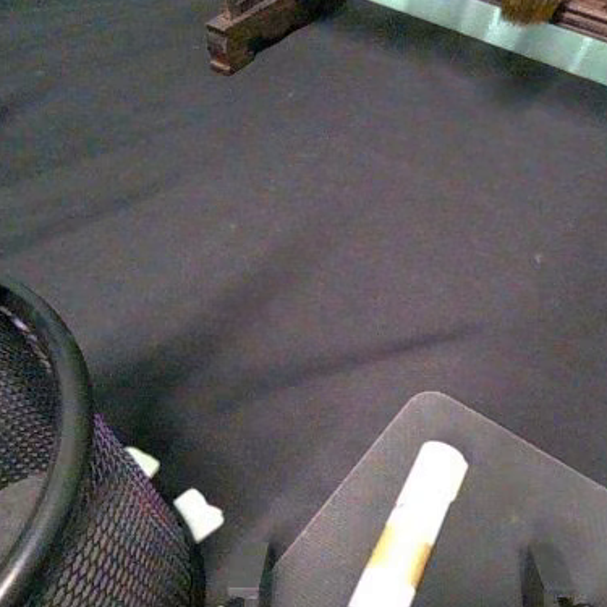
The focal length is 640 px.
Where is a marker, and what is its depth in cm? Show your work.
Position in the image: (399, 562)
Opposite edges: (363, 568), (415, 590)
Apparent span = √((415 - 363)² + (590 - 568)²) = 56 px
True span ≈ 1.5 cm
Depth = focal length · true span / apparent span = 640 · 1.5 / 56 = 17.1 cm
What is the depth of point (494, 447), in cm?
20.5
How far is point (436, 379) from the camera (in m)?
0.221
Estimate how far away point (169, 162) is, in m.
0.289
